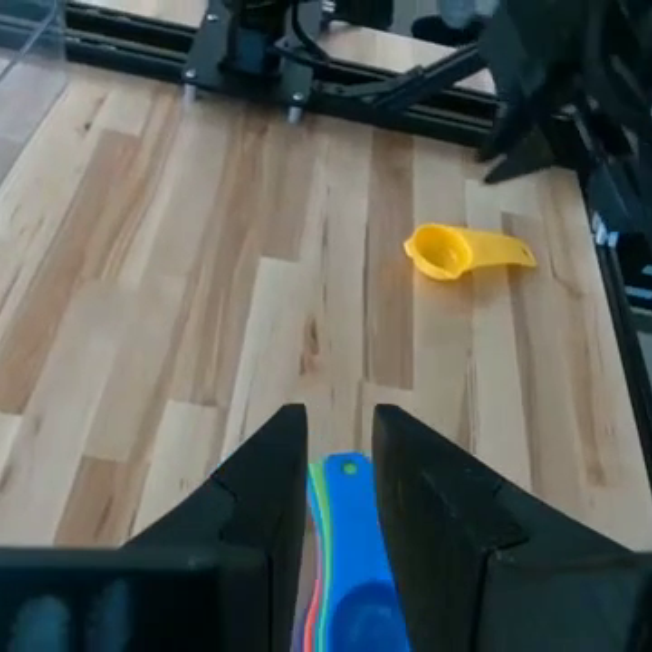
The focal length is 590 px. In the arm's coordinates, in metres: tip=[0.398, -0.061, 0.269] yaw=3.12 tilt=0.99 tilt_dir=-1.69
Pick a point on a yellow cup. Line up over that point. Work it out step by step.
Yellow cup: at (462, 250)
Spot straight below the gripper: below the picture
Gap right in the picture ≈ 0.174 m
Gap up in the picture ≈ 0.308 m
Picture right, in the arm's axes = (cos(yaw), sin(yaw)) = (cos(3.12), sin(3.12)) = (-1.000, 0.022)
Picture up, in the arm's axes = (-sin(yaw), cos(yaw)) = (-0.022, -1.000)
Move = gap right × picture right + gap up × picture up = 0.174 × (-1.000, 0.022) + 0.308 × (-0.022, -1.000) = (-0.181, -0.304) m
Goal = tip + move = (0.398, -0.061) + (-0.181, -0.304) = (0.217, -0.365) m
Distance to move = √((-0.181)² + (-0.304)²) = 0.354 m
Lined up before the move (within 0.02 m)? 0.354 ≥ 0.02, so no
